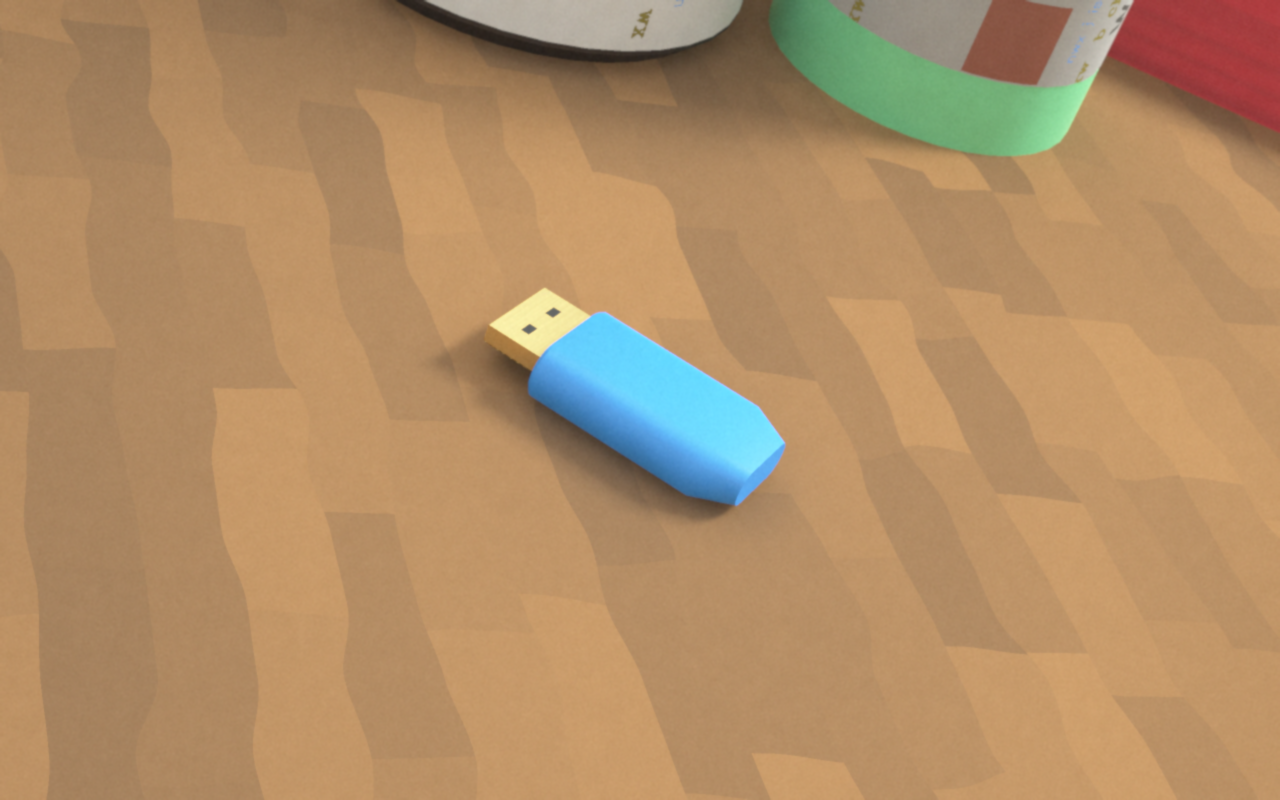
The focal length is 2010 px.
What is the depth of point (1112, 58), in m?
0.422
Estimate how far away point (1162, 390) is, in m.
0.322
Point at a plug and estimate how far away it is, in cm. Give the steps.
Pixel: (639, 398)
Opposite edges: (502, 315), (765, 478)
Size in pixels = √((765 - 502)² + (478 - 315)²) = 309 px
Actual size ≈ 4.2 cm
Distance from the camera = focal length · actual size / size in pixels = 2010 · 4.2 / 309 = 27.3 cm
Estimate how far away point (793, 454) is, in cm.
27.8
